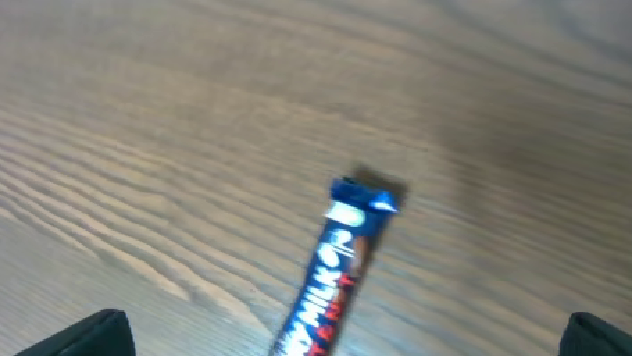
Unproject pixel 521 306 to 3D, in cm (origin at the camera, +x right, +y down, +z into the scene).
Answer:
(10.9, 6.8, 23.2)

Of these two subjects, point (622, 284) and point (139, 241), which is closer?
point (622, 284)

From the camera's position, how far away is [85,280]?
31.2cm

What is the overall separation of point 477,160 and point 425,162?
0.096ft

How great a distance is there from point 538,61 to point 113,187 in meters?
0.291

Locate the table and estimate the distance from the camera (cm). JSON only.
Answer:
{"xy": [172, 91], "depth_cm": 33.0}

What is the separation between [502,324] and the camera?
0.762 feet

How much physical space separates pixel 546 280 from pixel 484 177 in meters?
0.064

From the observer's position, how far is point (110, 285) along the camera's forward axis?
305 mm

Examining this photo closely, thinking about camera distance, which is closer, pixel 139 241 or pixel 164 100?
pixel 139 241

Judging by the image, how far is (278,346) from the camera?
24.5 cm

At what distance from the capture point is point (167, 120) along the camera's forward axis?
32.5 cm

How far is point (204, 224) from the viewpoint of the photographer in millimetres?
296

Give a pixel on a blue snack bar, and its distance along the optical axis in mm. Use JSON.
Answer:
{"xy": [317, 294], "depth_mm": 242}

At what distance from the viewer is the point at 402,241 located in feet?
0.845

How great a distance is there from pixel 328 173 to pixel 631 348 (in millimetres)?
215

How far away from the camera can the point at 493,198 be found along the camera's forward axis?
0.249 meters

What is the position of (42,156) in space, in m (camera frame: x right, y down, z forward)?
(-0.205, -0.016, 0.349)

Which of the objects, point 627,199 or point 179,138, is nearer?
point 627,199
